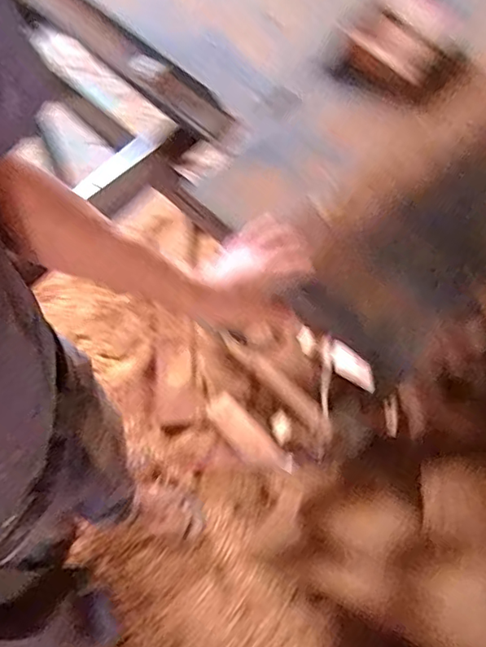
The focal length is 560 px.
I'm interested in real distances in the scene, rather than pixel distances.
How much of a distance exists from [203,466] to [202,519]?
118mm

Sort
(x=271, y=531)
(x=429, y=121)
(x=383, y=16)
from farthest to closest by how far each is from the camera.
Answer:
(x=271, y=531)
(x=383, y=16)
(x=429, y=121)

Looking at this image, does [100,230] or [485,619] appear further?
[485,619]

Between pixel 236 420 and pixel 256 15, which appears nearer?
pixel 256 15

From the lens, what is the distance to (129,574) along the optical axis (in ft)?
4.072

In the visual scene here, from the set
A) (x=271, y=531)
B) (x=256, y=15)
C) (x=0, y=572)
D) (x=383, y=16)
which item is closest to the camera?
(x=0, y=572)

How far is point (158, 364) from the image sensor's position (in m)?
1.420

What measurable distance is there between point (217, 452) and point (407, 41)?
0.912m

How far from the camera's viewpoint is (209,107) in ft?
2.719

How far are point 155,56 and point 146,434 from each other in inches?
33.70

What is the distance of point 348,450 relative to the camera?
48.74 inches

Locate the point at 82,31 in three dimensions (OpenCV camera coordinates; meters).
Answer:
(-0.252, -0.458, 0.884)

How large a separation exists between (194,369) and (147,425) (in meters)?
0.180

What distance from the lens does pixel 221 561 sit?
48.21 inches

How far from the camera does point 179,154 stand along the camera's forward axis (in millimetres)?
889

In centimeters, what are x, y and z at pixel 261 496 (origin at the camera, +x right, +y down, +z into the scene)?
(4.2, 38.7, 124.0)

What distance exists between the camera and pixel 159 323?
1.441m

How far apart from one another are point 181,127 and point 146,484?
82.5 cm

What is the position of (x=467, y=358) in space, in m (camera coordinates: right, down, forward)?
(0.425, 0.067, 1.059)

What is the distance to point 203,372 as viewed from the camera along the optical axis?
4.503 ft

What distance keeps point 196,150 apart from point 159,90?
0.337 feet

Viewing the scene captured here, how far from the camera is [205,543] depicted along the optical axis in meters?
1.245
